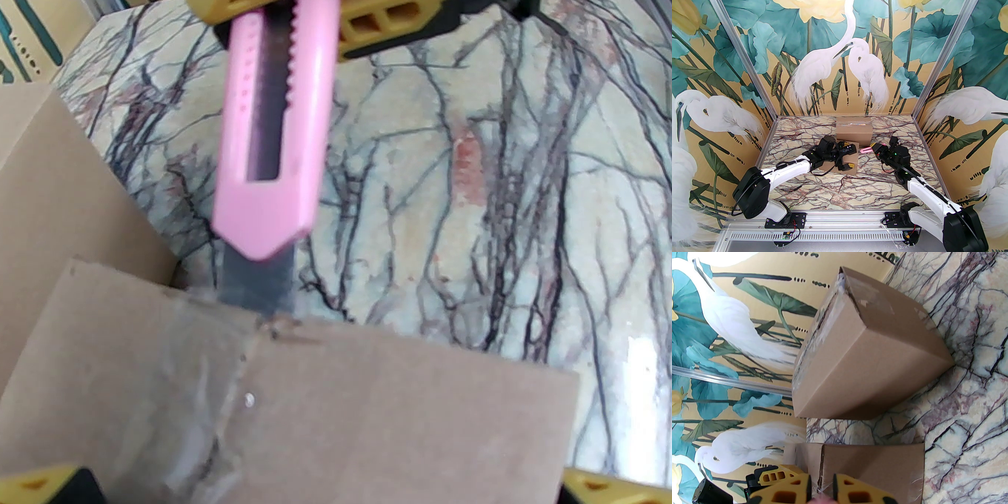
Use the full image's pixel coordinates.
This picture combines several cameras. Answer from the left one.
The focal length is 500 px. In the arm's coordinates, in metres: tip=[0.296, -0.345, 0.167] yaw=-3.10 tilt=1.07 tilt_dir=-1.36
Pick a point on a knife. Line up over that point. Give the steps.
Knife: pixel (274, 139)
Where the gripper would land: (289, 486)
Offset right in the picture ≈ 0.003 m
Offset up in the picture ≈ 0.072 m
Picture right, in the arm's axes = (cos(yaw), sin(yaw)) = (cos(-3.10), sin(-3.10)) = (-0.999, -0.042)
Picture up, in the arm's axes = (-sin(yaw), cos(yaw)) = (0.042, -0.999)
Move = offset right * picture right + offset up * picture up = 0.003 * (-0.999, -0.042) + 0.072 * (0.042, -0.999) = (0.000, -0.072) m
Target = tip + move = (0.296, -0.345) + (0.000, -0.072) = (0.296, -0.417) m
Distance to move = sqrt(0.000^2 + (-0.072)^2) = 0.072 m
Lined up before the move (within 0.02 m)? 0.072 >= 0.02, so no
